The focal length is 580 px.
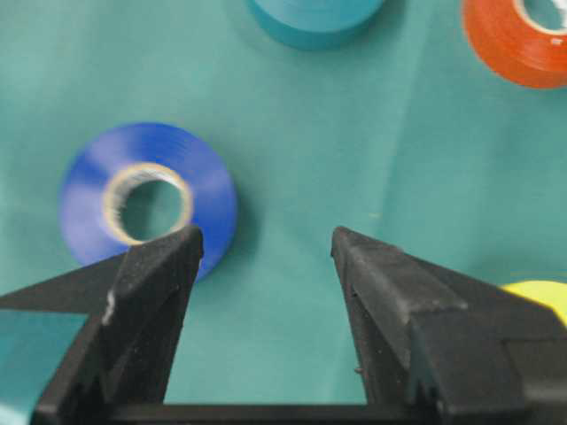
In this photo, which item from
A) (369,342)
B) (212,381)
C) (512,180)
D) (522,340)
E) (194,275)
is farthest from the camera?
(512,180)

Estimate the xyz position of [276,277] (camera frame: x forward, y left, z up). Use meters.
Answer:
(0.263, 0.001, -0.026)

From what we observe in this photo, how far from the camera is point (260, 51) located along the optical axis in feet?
0.932

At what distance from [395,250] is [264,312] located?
0.463 ft

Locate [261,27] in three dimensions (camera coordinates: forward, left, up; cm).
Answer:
(28.0, 0.9, 9.4)

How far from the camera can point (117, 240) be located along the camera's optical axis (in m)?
0.246

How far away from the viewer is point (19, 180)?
0.268 metres

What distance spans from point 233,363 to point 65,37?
0.582 ft

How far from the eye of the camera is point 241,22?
28.6cm

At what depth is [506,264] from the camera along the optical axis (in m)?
0.267

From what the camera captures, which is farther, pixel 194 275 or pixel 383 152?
pixel 383 152

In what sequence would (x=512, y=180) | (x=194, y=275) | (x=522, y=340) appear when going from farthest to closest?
(x=512, y=180), (x=194, y=275), (x=522, y=340)

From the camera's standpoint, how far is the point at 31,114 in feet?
0.899

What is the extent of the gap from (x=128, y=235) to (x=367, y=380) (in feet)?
0.537

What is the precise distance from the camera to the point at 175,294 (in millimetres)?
132

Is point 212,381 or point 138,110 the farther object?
point 138,110

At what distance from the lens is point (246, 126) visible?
0.907 ft

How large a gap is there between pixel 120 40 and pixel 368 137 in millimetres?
131

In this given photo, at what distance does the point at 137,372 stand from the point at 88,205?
0.475ft

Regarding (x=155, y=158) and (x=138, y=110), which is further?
(x=138, y=110)

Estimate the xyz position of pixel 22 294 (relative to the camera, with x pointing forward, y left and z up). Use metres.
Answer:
(0.095, 0.043, -0.012)

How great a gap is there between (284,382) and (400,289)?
0.165 meters

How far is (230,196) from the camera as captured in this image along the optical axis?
25.1 centimetres
